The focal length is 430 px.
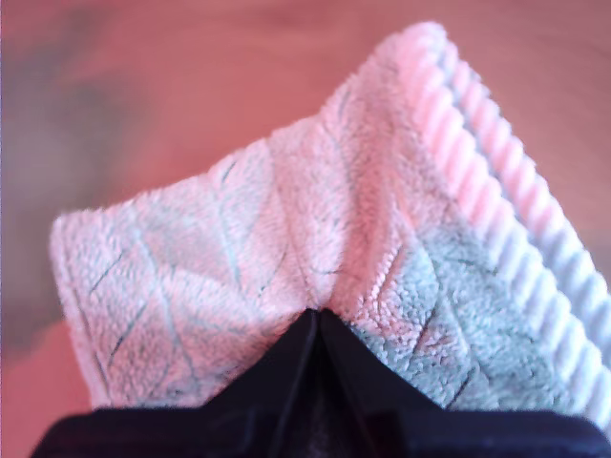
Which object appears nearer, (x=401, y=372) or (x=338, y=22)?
(x=401, y=372)

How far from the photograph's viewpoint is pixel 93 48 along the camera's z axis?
0.16 meters

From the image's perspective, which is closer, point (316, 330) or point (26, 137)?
point (316, 330)

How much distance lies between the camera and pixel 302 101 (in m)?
0.14

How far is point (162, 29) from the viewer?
15.6 centimetres

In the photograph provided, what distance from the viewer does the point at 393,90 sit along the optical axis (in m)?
0.12

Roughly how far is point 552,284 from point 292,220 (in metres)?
0.07

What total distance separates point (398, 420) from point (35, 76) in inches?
6.96

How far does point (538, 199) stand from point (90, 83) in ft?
0.50

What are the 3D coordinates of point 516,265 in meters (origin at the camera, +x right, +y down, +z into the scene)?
(0.053, 0.009, 0.111)

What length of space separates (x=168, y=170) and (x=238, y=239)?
3.7cm

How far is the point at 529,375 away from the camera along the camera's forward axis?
111 millimetres

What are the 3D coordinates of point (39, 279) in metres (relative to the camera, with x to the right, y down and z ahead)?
(-0.091, 0.016, 0.145)

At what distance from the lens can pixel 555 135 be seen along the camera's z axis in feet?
0.41

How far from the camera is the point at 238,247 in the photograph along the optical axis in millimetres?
131

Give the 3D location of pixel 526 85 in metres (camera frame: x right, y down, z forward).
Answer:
(0.063, -0.043, 0.128)

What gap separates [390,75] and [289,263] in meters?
0.06

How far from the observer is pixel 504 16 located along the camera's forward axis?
133mm

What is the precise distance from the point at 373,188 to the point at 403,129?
0.02 meters

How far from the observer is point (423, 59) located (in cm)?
11.7
